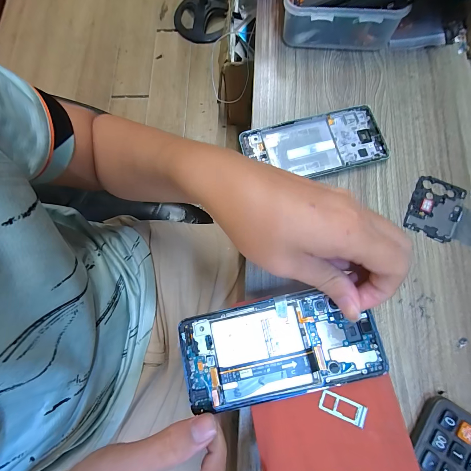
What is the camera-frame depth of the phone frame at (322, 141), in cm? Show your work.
Edge pixels: (242, 154), (376, 123)
True span across the line of sight ≈ 15.7 cm
Span in pixels = √((376 − 242)² + (154 − 123)²) = 138 px
Focal length ≈ 250 px
Depth = focal length × true span ÷ span in pixels = 250 × 15.7 ÷ 138 = 28.4 cm
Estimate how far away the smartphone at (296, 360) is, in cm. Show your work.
Edge pixels: (184, 371), (377, 327)
True span across the line of sight ≈ 16.1 cm
Span in pixels = √((377 − 184)² + (371 − 327)²) = 198 px
Depth = focal length × true span ÷ span in pixels = 250 × 16.1 ÷ 198 = 20.3 cm
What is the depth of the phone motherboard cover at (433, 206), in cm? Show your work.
Edge pixels: (403, 218), (470, 244)
True span across the line of sight ≈ 7.7 cm
Span in pixels = √((470 − 403)² + (244 − 218)²) = 72 px
Depth = focal length × true span ÷ span in pixels = 250 × 7.7 ÷ 72 = 26.7 cm
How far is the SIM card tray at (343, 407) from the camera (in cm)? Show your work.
Edge pixels: (320, 397), (365, 418)
True span across the line of sight ≈ 3.9 cm
Span in pixels = √((365 − 320)² + (418 − 397)²) = 50 px
Depth = focal length × true span ÷ span in pixels = 250 × 3.9 ÷ 50 = 19.5 cm
